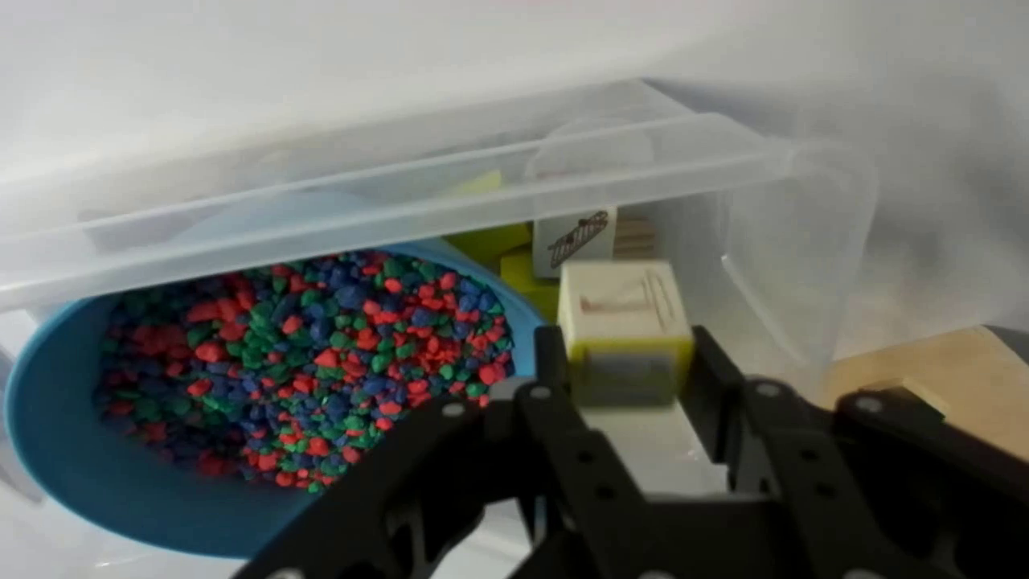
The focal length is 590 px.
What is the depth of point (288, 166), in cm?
23.4
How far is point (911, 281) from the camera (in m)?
0.317
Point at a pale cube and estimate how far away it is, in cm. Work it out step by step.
Position in the image: (619, 301)
Edges: (625, 260), (625, 407)
Size in the image = 407 - 260 = 147 px
Real size ≈ 4.2 cm
Depth = focal length * real size / size in the image = 590 * 4.2 / 147 = 16.9 cm
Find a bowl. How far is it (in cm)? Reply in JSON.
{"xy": [68, 427], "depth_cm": 19.1}
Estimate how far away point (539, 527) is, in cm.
10.5
